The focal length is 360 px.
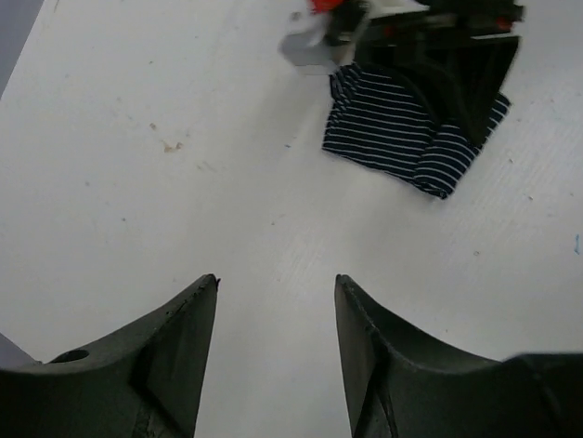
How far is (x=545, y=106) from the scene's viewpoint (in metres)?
0.309

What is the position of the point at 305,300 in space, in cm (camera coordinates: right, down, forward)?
(1.4, 8.0, 35.5)

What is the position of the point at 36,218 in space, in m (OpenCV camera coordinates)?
(-0.300, -0.001, 0.426)

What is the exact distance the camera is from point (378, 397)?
0.256 feet

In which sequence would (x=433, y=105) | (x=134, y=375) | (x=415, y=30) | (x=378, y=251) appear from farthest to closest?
1. (x=378, y=251)
2. (x=433, y=105)
3. (x=415, y=30)
4. (x=134, y=375)

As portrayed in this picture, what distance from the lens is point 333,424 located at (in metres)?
0.348

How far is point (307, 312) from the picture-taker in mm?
355

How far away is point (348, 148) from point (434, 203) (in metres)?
0.094

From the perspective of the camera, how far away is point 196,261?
1.251 ft

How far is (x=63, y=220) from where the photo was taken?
418mm

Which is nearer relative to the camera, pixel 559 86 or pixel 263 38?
pixel 559 86

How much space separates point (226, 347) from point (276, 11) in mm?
345

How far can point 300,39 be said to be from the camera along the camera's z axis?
0.686ft

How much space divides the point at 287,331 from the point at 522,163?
266 mm

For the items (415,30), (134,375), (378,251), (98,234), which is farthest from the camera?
(98,234)

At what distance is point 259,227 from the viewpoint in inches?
14.41

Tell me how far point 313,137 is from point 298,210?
2.88 inches

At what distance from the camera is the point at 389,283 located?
33.7 centimetres

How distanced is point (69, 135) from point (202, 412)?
1.125ft

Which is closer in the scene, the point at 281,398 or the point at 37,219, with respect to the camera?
the point at 281,398

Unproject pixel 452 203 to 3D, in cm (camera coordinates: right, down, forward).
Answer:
(14.6, -1.4, 32.5)

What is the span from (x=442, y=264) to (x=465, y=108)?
0.139 meters

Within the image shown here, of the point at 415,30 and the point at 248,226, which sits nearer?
the point at 415,30
